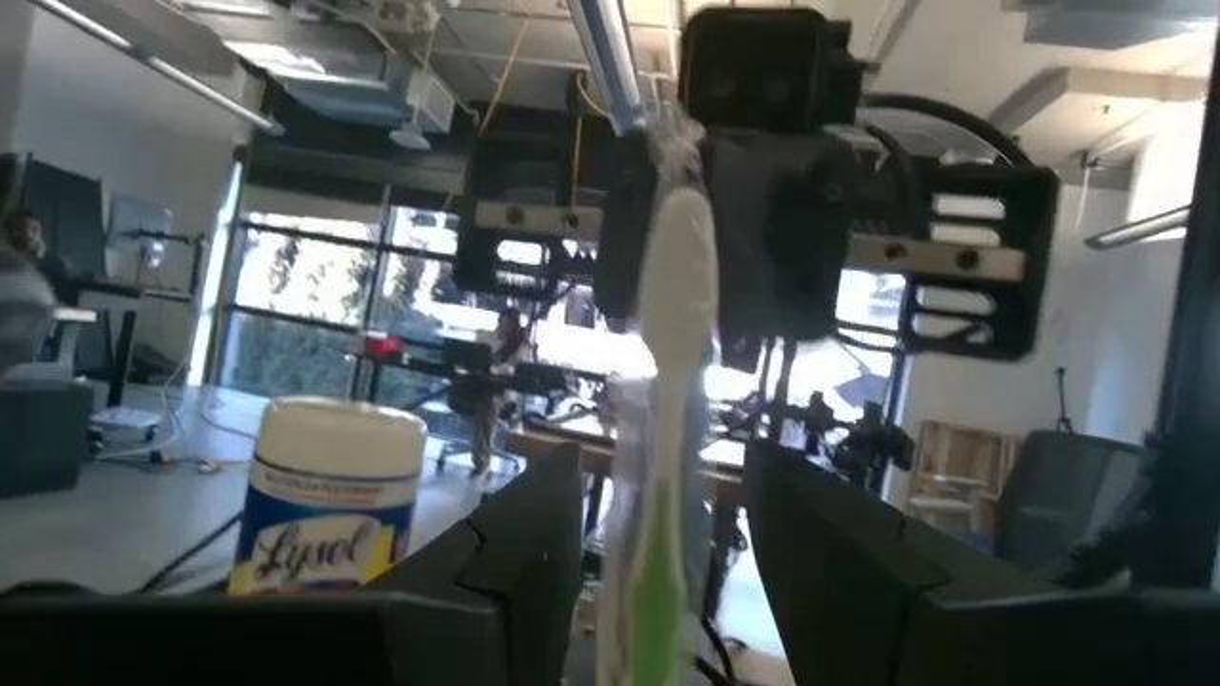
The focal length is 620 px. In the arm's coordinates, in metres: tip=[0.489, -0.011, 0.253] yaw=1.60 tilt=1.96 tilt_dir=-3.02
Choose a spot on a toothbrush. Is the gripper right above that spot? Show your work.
Toothbrush: at (679, 277)
Spot straight below the gripper: (671, 456)
Error right in the image ≈ -0.004 m
Error up in the image ≈ 0.005 m
Image right, in the arm's axes = (cos(yaw), sin(yaw)) = (cos(1.60), sin(1.60)) = (-0.029, 1.000)
Image up, in the arm's axes = (-sin(yaw), cos(yaw)) = (-1.000, -0.029)
Move = error right × image right + error up × image up = -0.004 × (-0.029, 1.000) + 0.005 × (-1.000, -0.029) = (-0.005, -0.004) m
New position = tip + move = (0.489, -0.011) + (-0.005, -0.004) = (0.484, -0.015) m
Distance to move = √((-0.005)² + (-0.004)²) = 0.006 m
Lined up (within 0.02 m)? 0.006 < 0.02, so yes
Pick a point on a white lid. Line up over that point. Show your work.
White lid: at (332, 437)
Spot straight below the gripper: (671, 456)
Error right in the image ≈ -0.176 m
Error up in the image ≈ 0.267 m
Image right, in the arm's axes = (cos(yaw), sin(yaw)) = (cos(1.60), sin(1.60)) = (-0.029, 1.000)
Image up, in the arm's axes = (-sin(yaw), cos(yaw)) = (-1.000, -0.029)
Move = error right × image right + error up × image up = -0.176 × (-0.029, 1.000) + 0.267 × (-1.000, -0.029) = (-0.262, -0.184) m
New position = tip + move = (0.489, -0.011) + (-0.262, -0.184) = (0.227, -0.195) m
Distance to move = √((-0.262)² + (-0.184)²) = 0.320 m
Lined up to begin with (within 0.02 m)? 0.320 ≥ 0.02, so no
